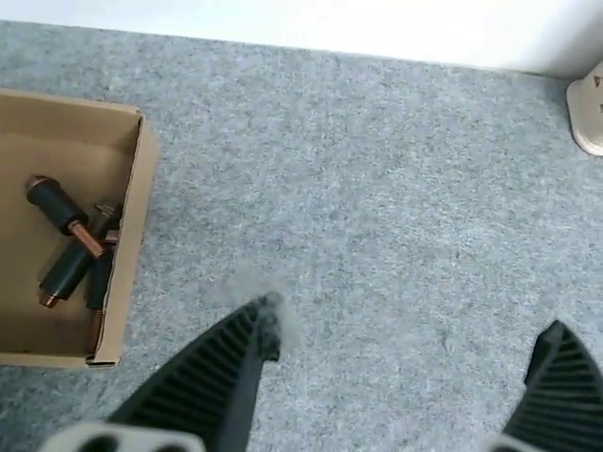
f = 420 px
I need to know if the spot at 495,370 is closer than 6 inches to the camera. (Y/N)
=> N
I need to know if the spot at 547,164 is closer than 10 inches to the camera. (Y/N)
=> N
I need to know if the spot at 122,56 is closer than 30 inches to the camera. (Y/N)
=> Y
I need to know if the spot at 558,184 is closer than 7.3 inches to the camera. (Y/N)
=> N
I need to know if the spot at 187,412 is closer than 2 inches to the camera. (Y/N)
=> N
I need to know if the spot at 81,218 is closer than 5 inches to the camera. (Y/N)
=> N
